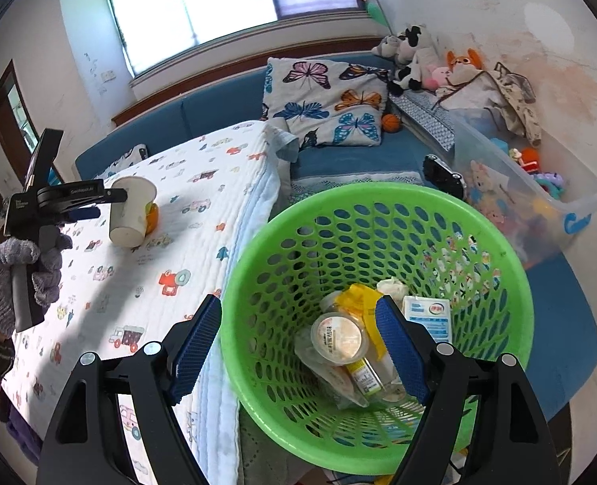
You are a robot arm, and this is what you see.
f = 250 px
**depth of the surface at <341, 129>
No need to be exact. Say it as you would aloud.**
nine hundred thirty-seven millimetres

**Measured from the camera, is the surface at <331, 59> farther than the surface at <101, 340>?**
yep

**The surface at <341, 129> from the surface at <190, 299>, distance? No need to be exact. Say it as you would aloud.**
nine hundred thirty-three millimetres

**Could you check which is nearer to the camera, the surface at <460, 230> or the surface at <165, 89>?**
the surface at <460, 230>

